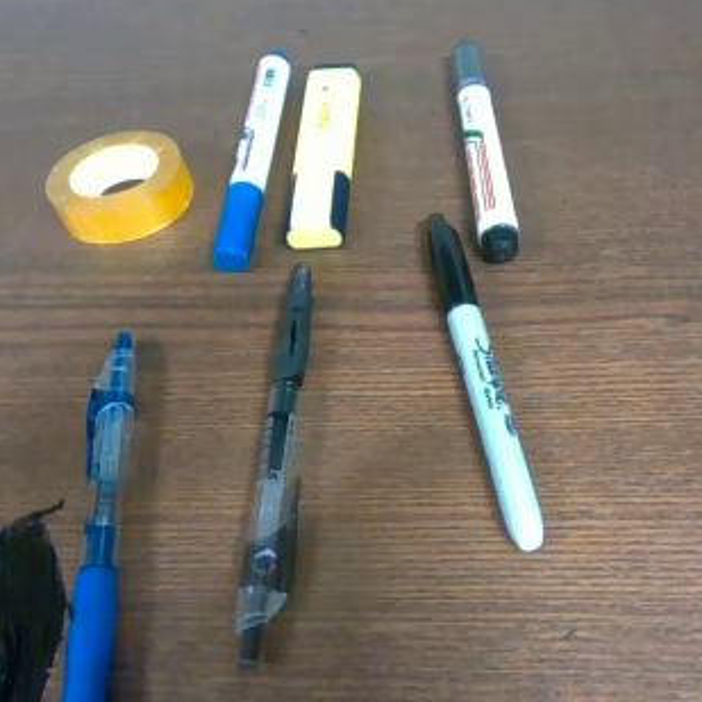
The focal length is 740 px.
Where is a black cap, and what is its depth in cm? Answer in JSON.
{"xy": [448, 260], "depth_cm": 28.0}
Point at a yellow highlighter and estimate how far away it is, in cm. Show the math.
Location: (332, 85)
Edges: (297, 154), (353, 160)
Size in pixels = sqrt((353 - 297)^2 + (160 - 154)^2) = 56 px
Physical size ≈ 2.5 cm
Depth = focal length * physical size / size in pixels = 740 * 2.5 / 56 = 33.0 cm
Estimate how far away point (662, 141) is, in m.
0.33
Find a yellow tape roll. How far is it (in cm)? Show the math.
Location: (105, 214)
Edges: (60, 213), (183, 161)
Size in pixels = sqrt((183 - 60)^2 + (213 - 161)^2) = 134 px
Physical size ≈ 5.4 cm
Depth = focal length * physical size / size in pixels = 740 * 5.4 / 134 = 29.8 cm
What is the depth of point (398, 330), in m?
0.27
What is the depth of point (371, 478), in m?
0.23
